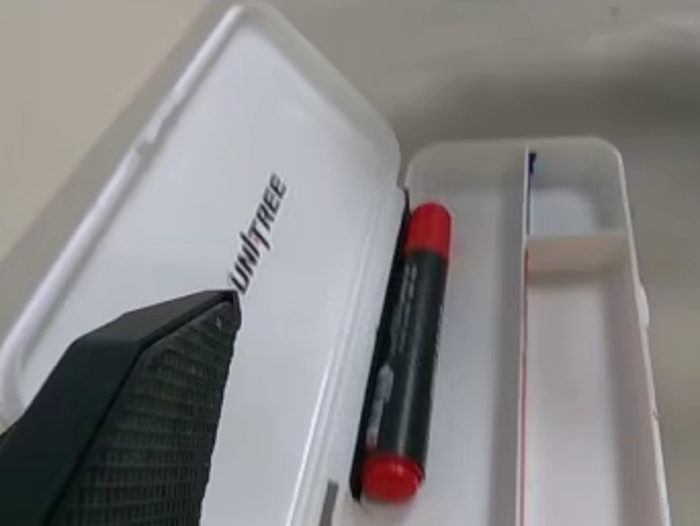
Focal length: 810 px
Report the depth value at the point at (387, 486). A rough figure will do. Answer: 21 centimetres
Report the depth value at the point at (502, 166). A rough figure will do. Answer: 32 centimetres
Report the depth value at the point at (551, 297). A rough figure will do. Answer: 27 centimetres
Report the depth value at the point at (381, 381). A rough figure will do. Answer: 23 centimetres
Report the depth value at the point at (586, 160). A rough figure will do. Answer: 31 centimetres
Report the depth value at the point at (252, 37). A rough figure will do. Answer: 26 centimetres
